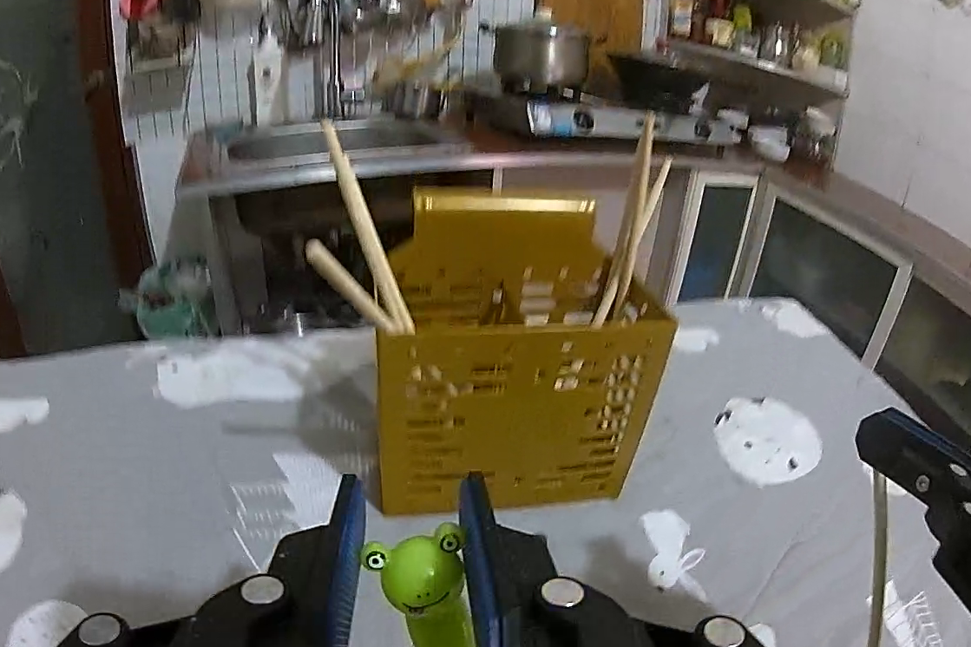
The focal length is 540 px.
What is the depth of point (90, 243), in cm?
136.2
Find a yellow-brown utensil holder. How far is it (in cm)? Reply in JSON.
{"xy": [538, 399], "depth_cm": 26.0}
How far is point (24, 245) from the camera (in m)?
1.288
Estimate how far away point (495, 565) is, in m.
0.082
